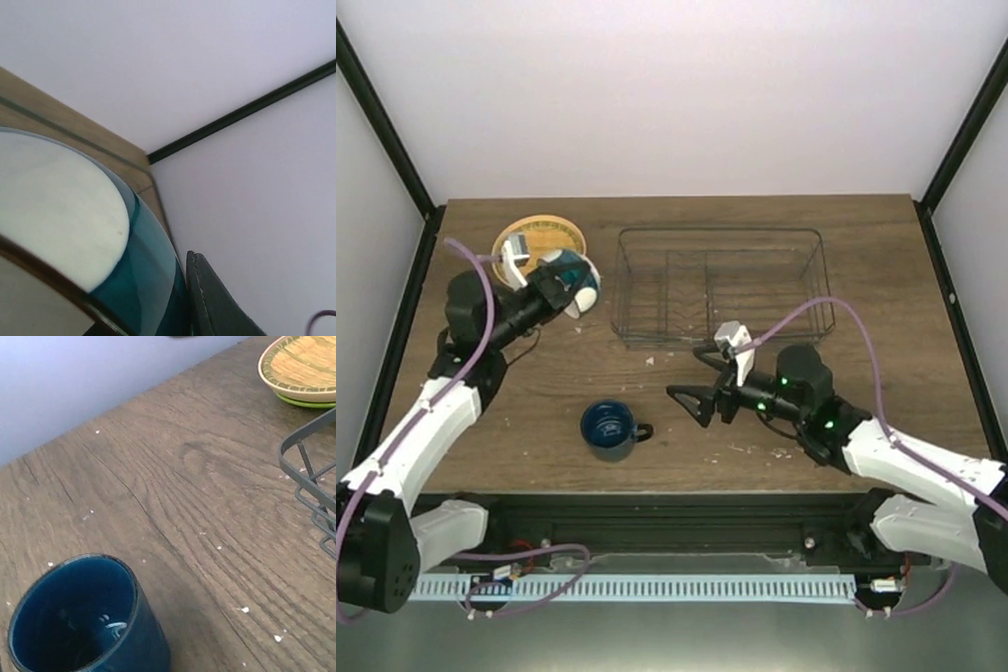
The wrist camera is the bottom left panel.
Query: how far the yellow-green plate @ <302, 396> from gripper fingers
1. 174 mm
2. 411 mm
3. 268 mm
4. 113 mm
Result: 2. 411 mm
